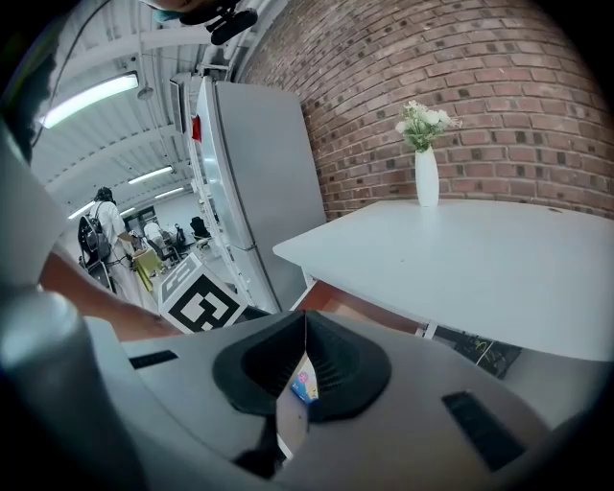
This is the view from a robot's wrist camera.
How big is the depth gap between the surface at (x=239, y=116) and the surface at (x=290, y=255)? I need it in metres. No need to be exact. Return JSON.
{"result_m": 0.21}

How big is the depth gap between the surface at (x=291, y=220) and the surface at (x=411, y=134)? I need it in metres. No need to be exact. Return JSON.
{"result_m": 0.45}

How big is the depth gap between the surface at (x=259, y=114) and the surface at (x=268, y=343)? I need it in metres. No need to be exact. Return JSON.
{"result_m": 0.49}

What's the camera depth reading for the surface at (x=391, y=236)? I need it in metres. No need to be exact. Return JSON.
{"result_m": 0.27}

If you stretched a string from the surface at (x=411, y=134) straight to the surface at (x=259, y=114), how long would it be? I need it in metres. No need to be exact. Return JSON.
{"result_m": 0.66}

